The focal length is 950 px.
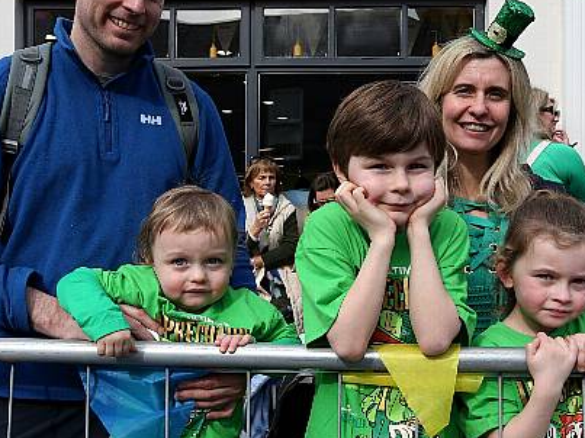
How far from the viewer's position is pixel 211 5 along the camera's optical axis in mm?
9516

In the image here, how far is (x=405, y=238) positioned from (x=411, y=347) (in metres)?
0.26

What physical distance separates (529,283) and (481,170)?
1.75 feet

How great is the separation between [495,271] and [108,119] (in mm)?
1067

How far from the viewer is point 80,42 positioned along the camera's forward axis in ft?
8.18

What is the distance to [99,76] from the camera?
2.50 metres

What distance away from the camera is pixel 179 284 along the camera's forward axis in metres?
2.32

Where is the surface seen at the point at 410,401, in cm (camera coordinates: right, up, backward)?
(26, -40, -210)

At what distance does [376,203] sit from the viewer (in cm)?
215

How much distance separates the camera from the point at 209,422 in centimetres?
229

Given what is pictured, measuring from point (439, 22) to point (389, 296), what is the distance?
7.63 metres

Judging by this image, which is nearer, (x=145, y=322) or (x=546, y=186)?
(x=145, y=322)

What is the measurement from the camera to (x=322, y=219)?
222 cm

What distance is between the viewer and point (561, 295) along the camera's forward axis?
223 cm

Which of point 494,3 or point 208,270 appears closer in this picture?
point 208,270

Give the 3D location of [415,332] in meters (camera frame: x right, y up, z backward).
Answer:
(0.27, -0.25, -2.08)

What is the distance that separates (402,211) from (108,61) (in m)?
0.90

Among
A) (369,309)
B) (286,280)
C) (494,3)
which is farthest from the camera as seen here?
(494,3)

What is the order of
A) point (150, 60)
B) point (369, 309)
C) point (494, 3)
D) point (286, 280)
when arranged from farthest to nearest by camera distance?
point (494, 3) > point (286, 280) > point (150, 60) > point (369, 309)

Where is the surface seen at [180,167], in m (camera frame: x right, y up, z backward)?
(-0.30, 0.14, -2.57)

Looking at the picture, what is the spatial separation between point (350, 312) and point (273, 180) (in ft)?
20.9

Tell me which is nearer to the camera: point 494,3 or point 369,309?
point 369,309

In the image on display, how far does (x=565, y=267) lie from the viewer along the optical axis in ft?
7.33
